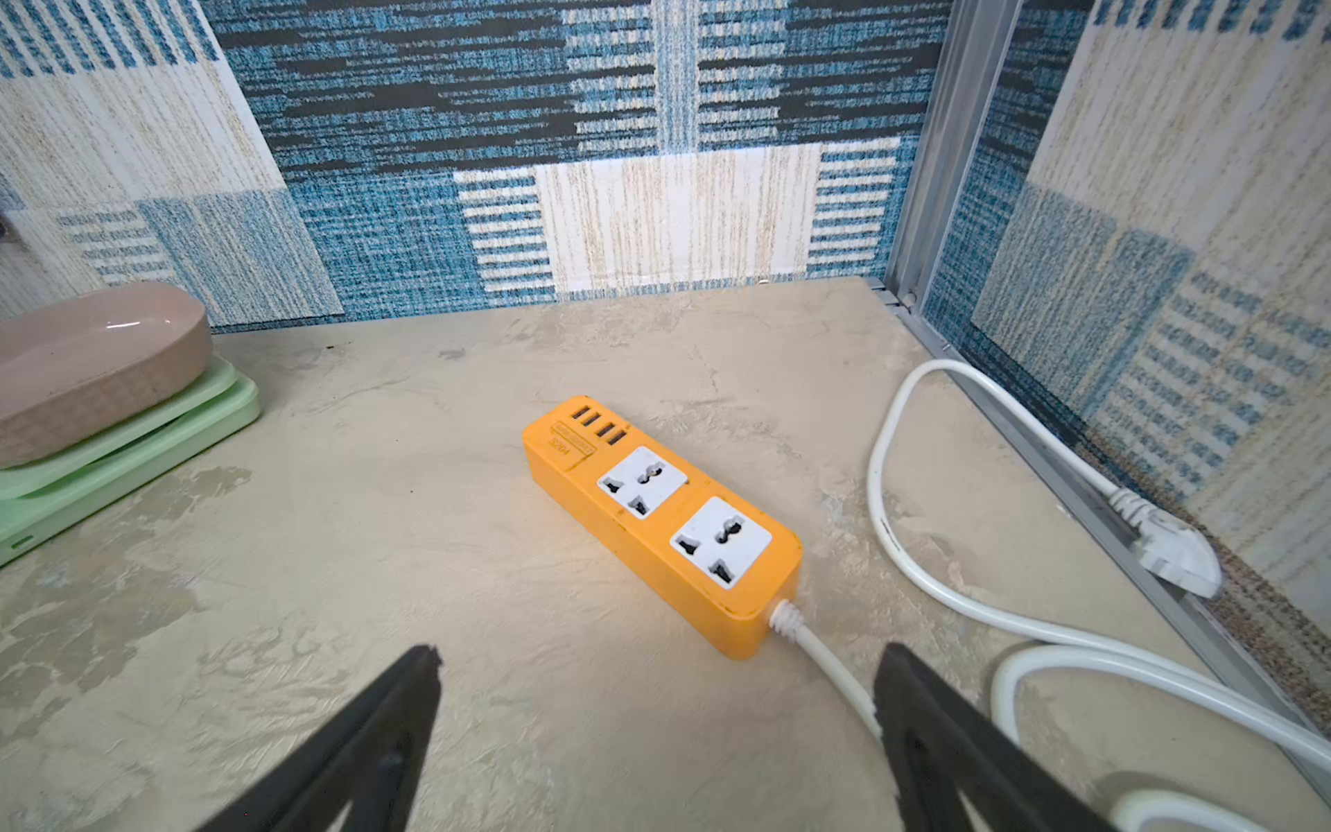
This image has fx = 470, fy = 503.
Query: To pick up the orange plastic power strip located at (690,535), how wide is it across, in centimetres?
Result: Around 5.6 centimetres
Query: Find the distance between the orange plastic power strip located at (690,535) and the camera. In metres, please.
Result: Around 0.212 metres
